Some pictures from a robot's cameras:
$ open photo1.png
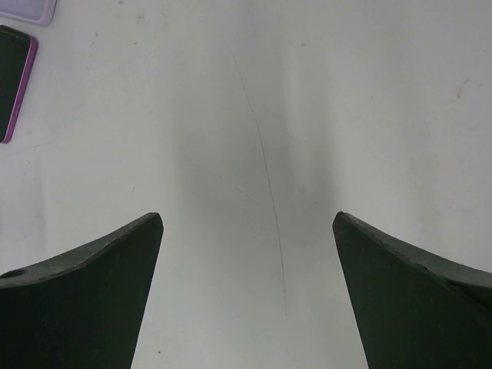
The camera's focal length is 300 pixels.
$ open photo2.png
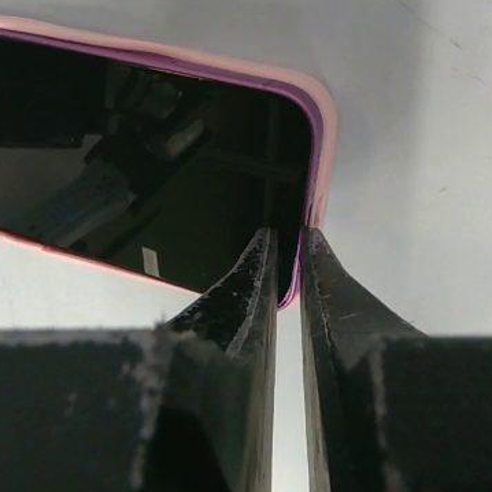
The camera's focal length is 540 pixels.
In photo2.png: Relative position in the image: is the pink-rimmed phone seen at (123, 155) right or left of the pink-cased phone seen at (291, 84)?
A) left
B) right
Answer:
A
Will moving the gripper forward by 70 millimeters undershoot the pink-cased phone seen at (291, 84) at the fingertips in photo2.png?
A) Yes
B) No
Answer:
B
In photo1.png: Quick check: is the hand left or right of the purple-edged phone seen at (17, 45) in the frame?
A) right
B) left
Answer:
A
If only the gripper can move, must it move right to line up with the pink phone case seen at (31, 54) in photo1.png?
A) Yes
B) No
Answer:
B
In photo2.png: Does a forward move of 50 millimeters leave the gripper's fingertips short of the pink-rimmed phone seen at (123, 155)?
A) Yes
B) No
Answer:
B
